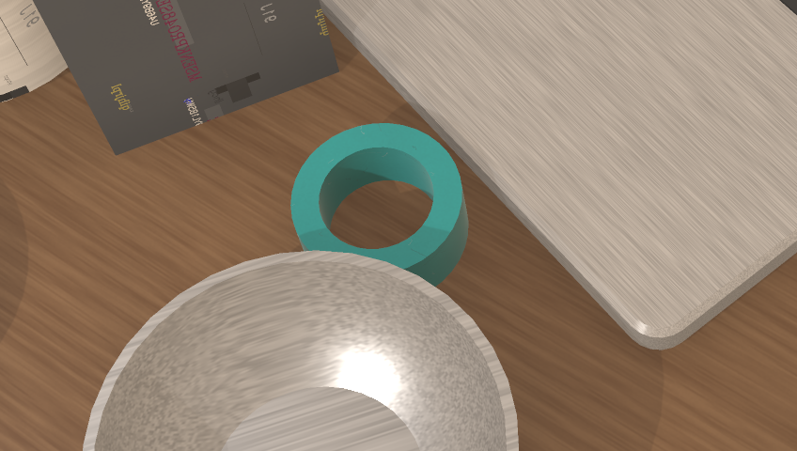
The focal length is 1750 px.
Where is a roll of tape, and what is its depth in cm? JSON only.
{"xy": [379, 163], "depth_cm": 49.8}
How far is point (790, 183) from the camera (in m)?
0.476
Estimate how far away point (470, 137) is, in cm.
49.6
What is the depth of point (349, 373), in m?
0.473
